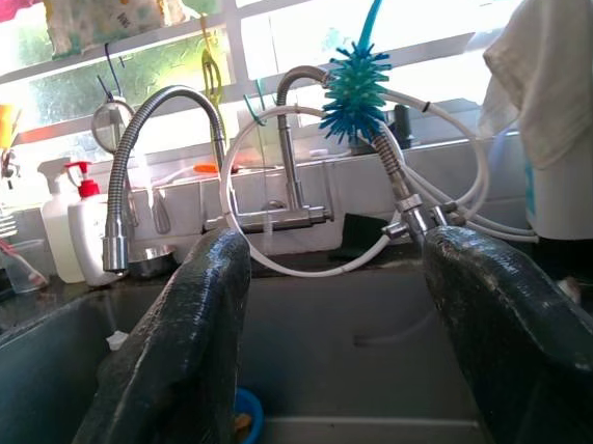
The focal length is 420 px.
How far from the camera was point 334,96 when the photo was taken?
1.229 ft

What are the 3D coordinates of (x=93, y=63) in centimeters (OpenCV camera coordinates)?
(-32.7, -25.6, 65.9)

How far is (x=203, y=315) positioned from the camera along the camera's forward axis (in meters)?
0.06

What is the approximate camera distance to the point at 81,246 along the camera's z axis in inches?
24.47

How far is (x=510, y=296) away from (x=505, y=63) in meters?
0.41

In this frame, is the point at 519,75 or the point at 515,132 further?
the point at 515,132

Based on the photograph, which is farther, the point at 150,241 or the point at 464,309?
the point at 150,241

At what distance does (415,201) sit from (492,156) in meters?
0.19

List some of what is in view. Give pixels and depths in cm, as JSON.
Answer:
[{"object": "tap", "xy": [293, 167], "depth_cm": 54.9}]

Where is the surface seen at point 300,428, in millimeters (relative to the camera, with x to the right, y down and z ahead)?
(6, 292, 590)

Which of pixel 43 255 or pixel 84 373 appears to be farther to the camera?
pixel 43 255

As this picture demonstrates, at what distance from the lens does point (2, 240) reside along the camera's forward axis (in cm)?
69.8

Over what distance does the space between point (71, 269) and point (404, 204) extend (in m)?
0.55

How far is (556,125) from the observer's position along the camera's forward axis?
1.210ft

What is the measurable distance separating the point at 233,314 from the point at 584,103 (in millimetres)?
393

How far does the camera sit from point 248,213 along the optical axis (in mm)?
573

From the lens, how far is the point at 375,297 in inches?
21.03

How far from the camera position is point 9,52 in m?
0.70
